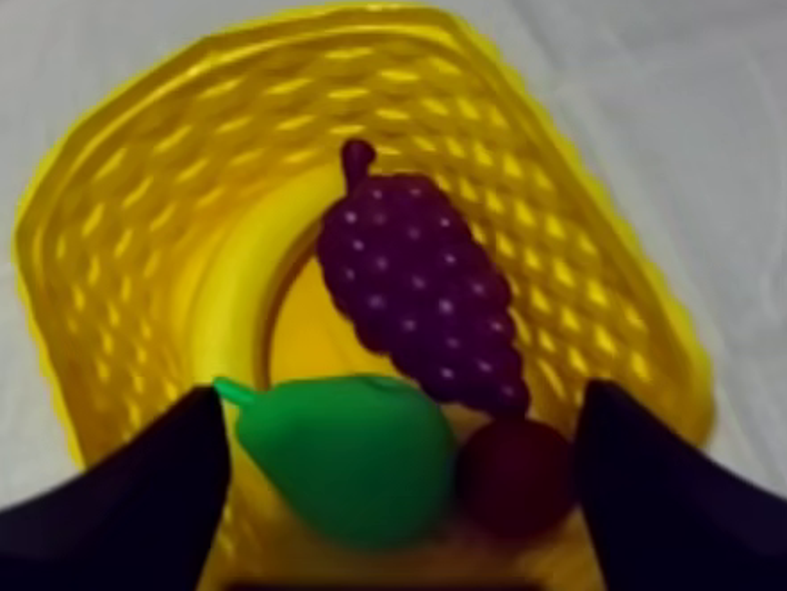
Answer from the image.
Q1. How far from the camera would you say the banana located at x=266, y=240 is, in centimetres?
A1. Looking through the camera, the banana located at x=266, y=240 is about 27.6 cm away.

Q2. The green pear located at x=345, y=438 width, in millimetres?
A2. To grasp the green pear located at x=345, y=438, the gripper must open about 69 mm.

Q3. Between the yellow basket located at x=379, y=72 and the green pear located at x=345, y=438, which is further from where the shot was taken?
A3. Looking at the green pear located at x=345, y=438 and the yellow basket located at x=379, y=72, the one further back is the yellow basket.

